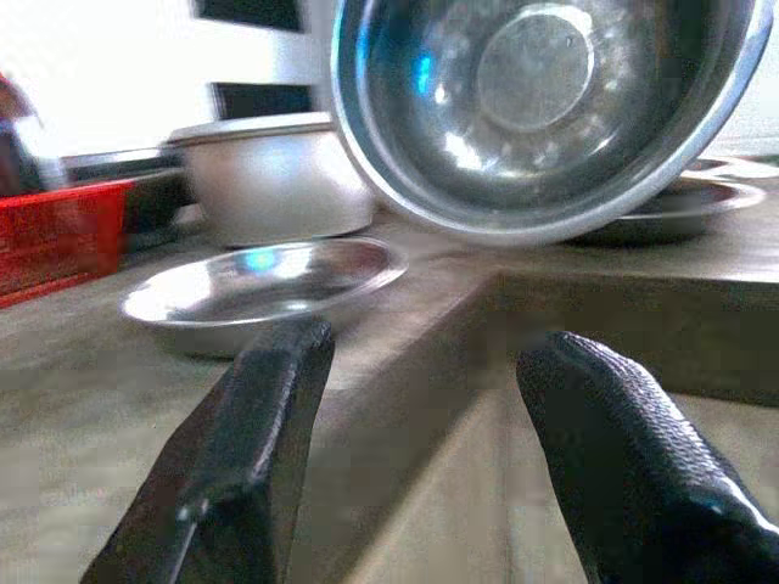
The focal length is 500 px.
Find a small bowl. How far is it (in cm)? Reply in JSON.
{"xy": [207, 307], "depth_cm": 31.1}
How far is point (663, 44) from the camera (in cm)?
18.3
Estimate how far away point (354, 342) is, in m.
0.25
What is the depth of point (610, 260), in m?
0.33
